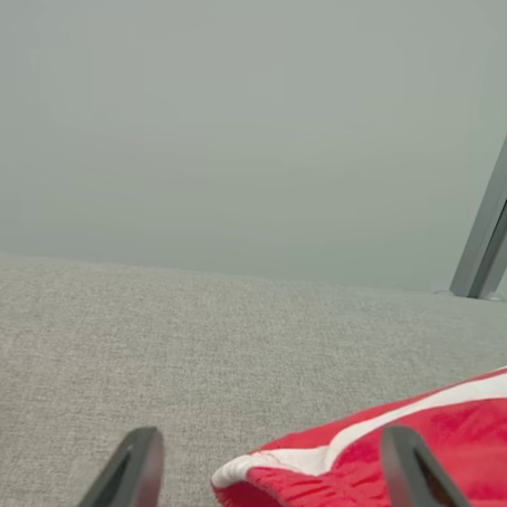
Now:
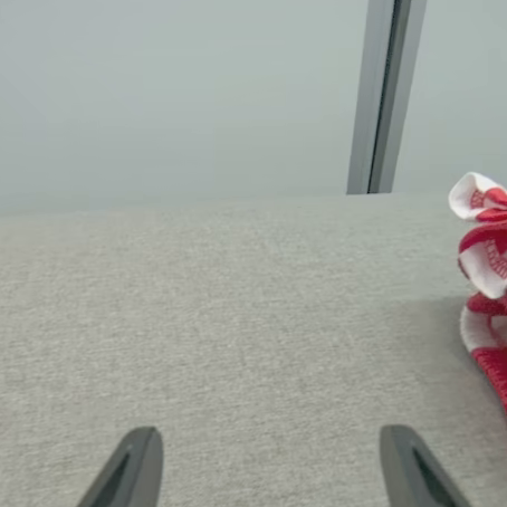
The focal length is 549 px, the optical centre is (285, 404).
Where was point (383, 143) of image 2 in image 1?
[500, 238]
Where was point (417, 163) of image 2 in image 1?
out of view
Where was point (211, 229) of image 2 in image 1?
[352, 329]
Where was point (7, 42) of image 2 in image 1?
[154, 82]
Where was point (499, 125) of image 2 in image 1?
out of view
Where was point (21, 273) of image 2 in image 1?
[158, 352]
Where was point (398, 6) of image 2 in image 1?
out of view
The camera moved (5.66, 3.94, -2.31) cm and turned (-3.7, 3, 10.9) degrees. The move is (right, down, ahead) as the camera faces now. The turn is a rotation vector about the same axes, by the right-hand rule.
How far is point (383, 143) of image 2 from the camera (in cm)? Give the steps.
Same point in image 1: (500, 238)
Lens distortion: small
With the camera's turn undone = (500, 238) rotated by (3.7, -3, -10.9) degrees = (434, 166)
Disparity in x = 434 - 383 = 51 px
Pixels from centre = 434 - 285 = 149 px
Depth = (focal length · move right - pixels from centre · move ahead) / disparity = (549 · 5.66 - 149 · (-2.31)) / 51 = (3107.34 - (-344.19)) / 51 = 3451.53 / 51 = 67.7 cm
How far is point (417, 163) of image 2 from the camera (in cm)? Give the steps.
Same point in image 1: out of view, so can't triangulate
Estimated depth ≈ 70.3 cm
